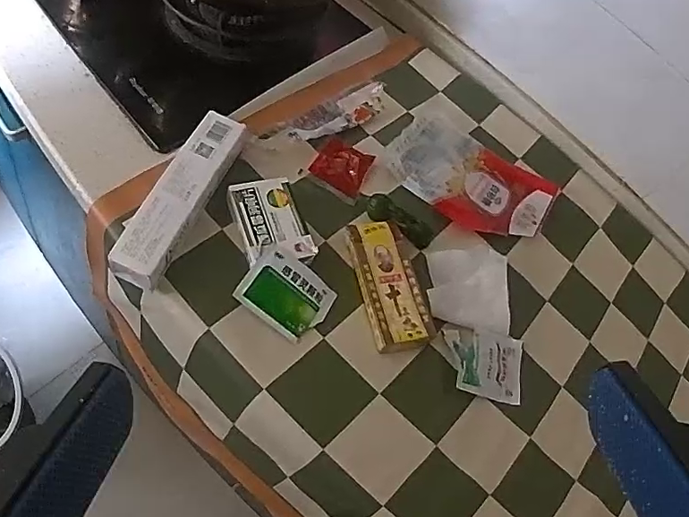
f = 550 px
Where in the image do you see a green sachet, and how far from the camera (in cm)? If something is missing from the image, reply "missing".
Answer: <285, 299>, 50.0 centimeters
Point to a checkered cloth. If something is missing from the image, reply "missing".
Answer: <445, 456>
Where in the image do you see a long white box, and how far from the camera (in cm)? If something is missing from the image, reply "missing".
Answer: <175, 201>, 49.6 centimeters
What's the depth of the red packet at <494, 201> in this frame in cm? Reply in plain English. If something is missing from the image, reply "missing".
Answer: It's about 66.3 centimeters away.
